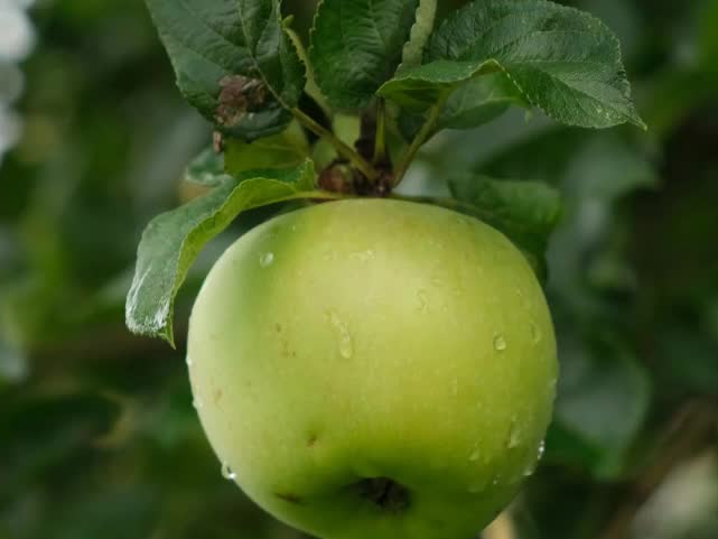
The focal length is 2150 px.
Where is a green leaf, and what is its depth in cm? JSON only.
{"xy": [192, 235], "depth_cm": 42.1}
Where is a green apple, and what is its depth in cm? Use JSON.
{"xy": [374, 372], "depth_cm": 44.4}
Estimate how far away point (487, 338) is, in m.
0.449
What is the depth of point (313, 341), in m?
0.446
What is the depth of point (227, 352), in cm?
46.0
